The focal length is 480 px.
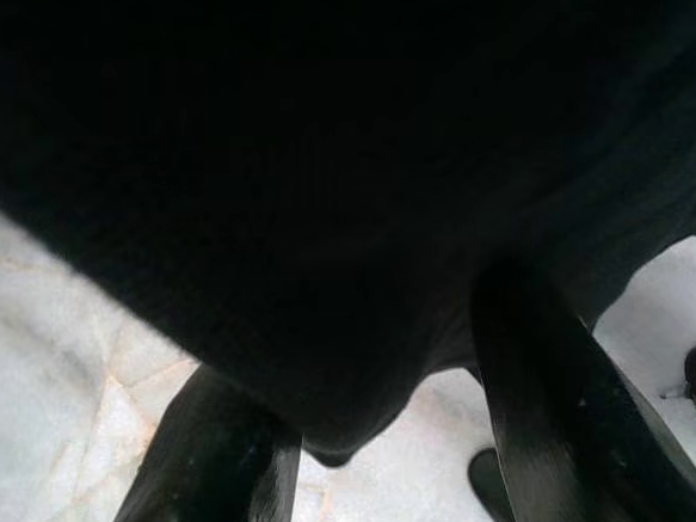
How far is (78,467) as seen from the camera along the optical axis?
0.74m

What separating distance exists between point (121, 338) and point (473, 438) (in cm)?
56.6

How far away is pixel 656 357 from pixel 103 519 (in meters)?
0.82

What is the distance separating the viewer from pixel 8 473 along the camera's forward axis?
0.76m

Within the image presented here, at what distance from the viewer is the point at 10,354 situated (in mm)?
819

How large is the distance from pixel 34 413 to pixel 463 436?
684 mm

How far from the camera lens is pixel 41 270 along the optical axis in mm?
848

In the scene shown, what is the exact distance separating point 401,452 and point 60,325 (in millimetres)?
603

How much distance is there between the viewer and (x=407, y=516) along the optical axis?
0.62 metres

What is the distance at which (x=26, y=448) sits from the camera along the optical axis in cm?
76.8

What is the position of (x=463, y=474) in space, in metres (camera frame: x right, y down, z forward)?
(0.151, 0.279, 0.614)

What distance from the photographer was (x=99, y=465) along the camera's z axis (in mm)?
735

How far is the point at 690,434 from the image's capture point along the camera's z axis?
0.58 meters

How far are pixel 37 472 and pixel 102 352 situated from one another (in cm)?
20.7

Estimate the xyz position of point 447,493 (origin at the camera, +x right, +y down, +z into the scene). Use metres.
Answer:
(0.129, 0.304, 0.613)

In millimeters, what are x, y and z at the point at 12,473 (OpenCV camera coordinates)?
(-535, 339, 762)

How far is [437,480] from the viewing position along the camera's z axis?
62.0 cm

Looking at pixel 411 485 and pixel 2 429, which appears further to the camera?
pixel 2 429

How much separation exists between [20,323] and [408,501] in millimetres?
710
